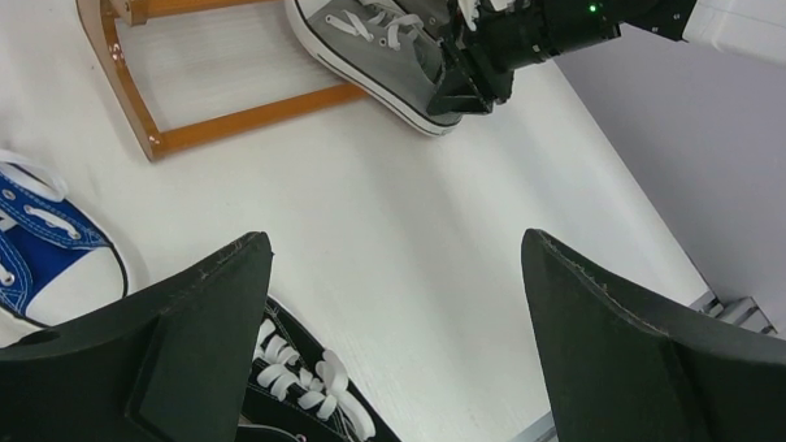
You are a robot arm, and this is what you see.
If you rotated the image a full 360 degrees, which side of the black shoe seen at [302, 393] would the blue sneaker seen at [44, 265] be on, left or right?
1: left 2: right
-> 1
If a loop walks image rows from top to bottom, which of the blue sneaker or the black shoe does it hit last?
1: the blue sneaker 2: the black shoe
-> 2
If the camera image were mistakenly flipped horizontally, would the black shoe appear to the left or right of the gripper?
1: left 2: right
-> 2
